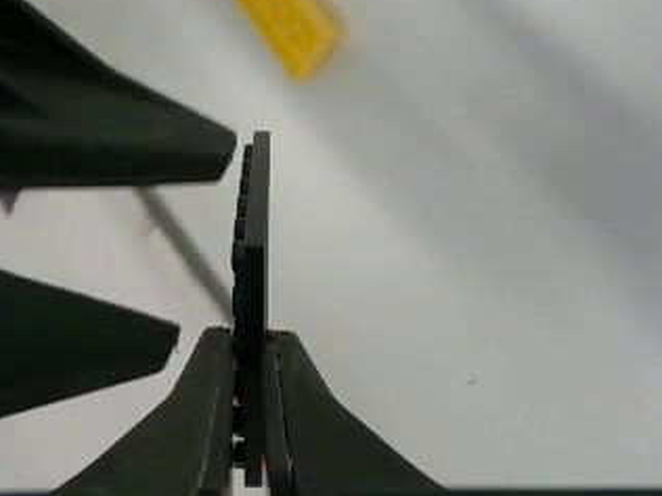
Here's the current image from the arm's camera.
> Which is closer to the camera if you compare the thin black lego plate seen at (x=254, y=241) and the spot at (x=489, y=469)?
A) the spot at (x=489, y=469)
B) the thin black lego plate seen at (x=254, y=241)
B
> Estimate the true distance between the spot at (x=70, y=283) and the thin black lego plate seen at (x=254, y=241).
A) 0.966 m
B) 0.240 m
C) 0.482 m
C
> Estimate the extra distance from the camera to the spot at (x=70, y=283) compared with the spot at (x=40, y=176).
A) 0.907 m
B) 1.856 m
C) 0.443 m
C
